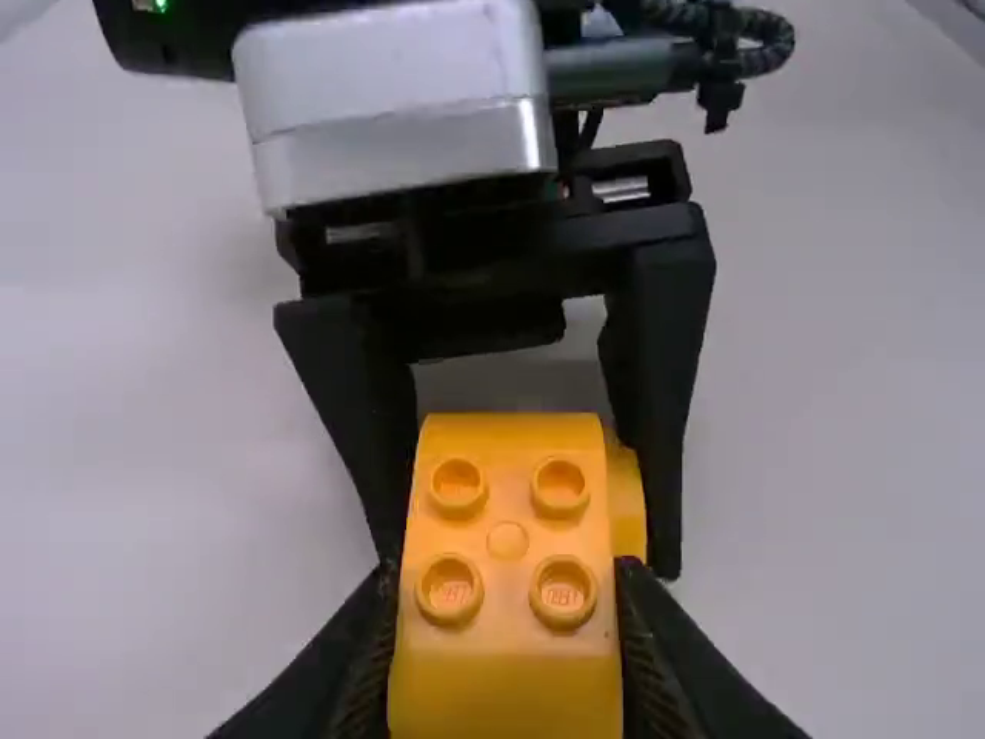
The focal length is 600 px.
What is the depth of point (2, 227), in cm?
29.2
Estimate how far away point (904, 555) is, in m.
0.161
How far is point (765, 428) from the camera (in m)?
0.189
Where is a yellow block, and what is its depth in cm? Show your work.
Location: (508, 630)
Edge pixels: (401, 567), (612, 589)
Apparent size = sqrt((612 - 401)**2 + (589 - 567)**2) = 212 px
Real size ~ 3.1 cm
Distance from the camera = focal length * real size / apparent size = 600 * 3.1 / 212 = 8.8 cm
